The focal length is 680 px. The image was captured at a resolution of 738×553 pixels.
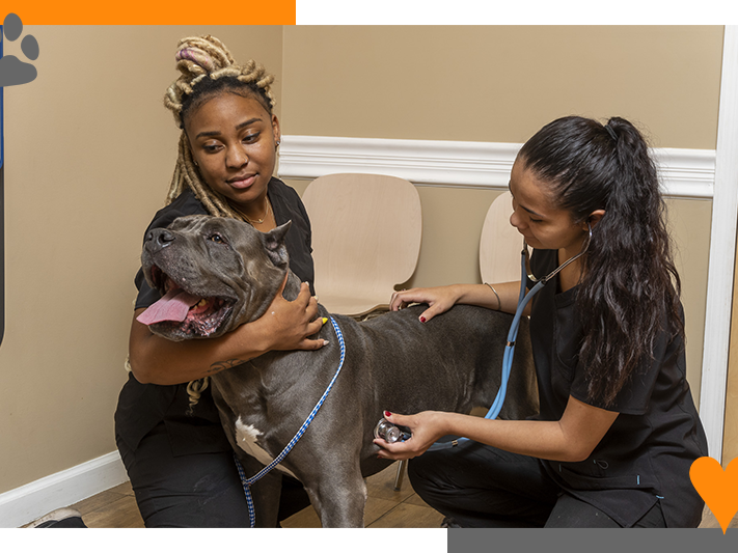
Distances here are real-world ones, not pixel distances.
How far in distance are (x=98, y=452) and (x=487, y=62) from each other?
8.18ft

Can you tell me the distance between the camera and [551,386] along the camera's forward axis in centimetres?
186

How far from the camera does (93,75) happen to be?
2.57 metres

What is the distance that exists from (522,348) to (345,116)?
1.84 meters

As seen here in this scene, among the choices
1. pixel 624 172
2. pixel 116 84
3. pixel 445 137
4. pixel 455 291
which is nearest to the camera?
pixel 624 172

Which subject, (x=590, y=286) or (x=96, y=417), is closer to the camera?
(x=590, y=286)

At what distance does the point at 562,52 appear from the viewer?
314 centimetres

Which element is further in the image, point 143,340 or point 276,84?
point 276,84

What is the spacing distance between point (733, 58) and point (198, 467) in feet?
8.87

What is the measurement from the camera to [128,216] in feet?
9.16

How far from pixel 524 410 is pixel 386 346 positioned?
23.3 inches

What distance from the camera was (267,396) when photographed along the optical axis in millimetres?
1670

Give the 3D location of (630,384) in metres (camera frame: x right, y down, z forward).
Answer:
(0.61, 0.25, 1.57)

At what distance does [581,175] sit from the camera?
4.99ft

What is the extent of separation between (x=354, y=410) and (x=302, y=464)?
0.19 metres

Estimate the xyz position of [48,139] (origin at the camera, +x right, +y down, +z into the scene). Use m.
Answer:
(-1.15, -0.49, 2.43)

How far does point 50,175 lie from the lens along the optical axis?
245cm

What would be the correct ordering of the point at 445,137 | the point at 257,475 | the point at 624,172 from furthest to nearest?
the point at 445,137, the point at 257,475, the point at 624,172

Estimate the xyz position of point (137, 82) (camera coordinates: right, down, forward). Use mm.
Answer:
(-948, -795, 2771)

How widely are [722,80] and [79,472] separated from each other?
3.15 meters

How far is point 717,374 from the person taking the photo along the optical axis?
3.02m

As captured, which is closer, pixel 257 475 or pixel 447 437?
pixel 257 475

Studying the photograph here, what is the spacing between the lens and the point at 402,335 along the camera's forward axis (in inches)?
79.4
